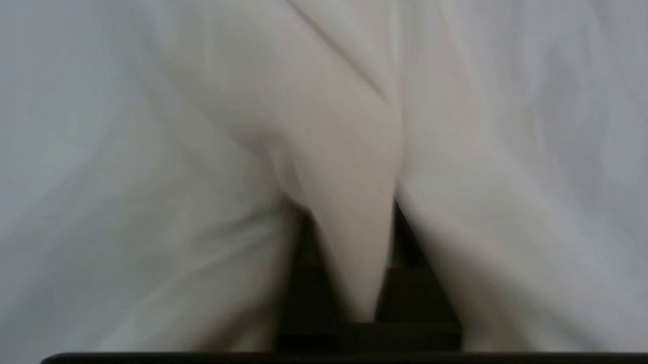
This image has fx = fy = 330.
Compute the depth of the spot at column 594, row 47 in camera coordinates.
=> roughly 0.184 metres
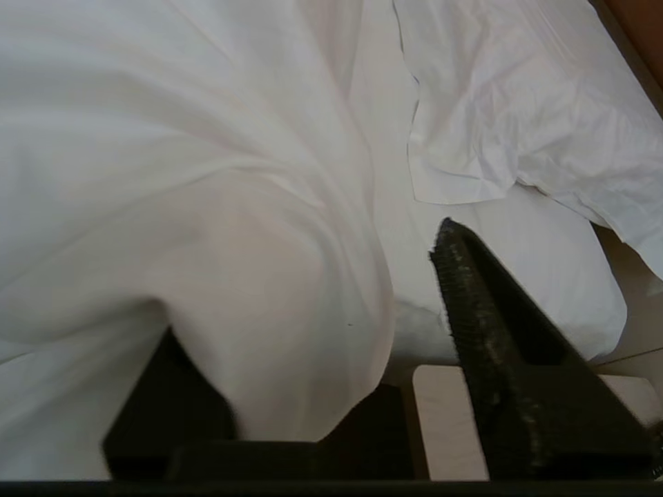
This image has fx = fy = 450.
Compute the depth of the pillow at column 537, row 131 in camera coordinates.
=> roughly 0.442 metres
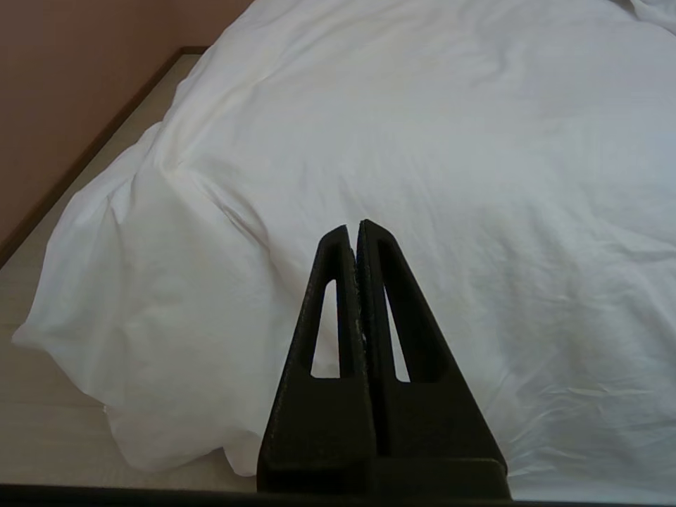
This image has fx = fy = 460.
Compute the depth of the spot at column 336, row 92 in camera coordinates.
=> roughly 0.512 metres
